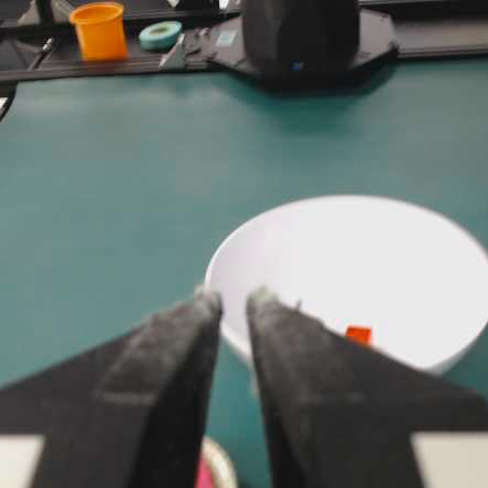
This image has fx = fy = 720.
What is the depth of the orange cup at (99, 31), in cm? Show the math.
Physical span ≈ 5.0 cm
Edge pixels: (77, 33), (123, 29)
Span in pixels = √((123 - 77)² + (33 - 29)²) = 46 px
Depth = focal length × physical span / span in pixels = 720 × 5.0 / 46 = 78.3 cm
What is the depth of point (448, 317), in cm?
40.1
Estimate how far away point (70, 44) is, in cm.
87.5
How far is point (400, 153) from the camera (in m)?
0.61
